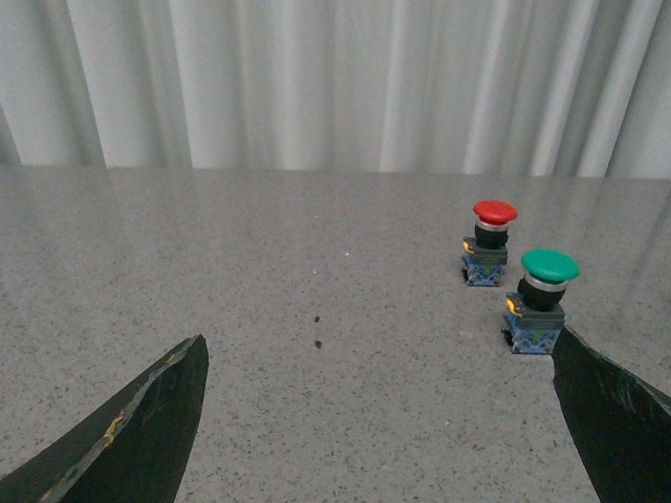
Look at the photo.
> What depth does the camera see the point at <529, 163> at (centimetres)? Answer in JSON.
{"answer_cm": 71.3}
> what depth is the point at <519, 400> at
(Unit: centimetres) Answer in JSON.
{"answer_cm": 27.9}
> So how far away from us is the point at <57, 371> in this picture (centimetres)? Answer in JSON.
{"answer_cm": 30.0}
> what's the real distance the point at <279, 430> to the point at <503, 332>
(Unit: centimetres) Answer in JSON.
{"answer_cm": 19.7}
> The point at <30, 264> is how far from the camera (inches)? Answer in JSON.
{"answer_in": 17.1}
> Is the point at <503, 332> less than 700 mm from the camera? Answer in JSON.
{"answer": true}
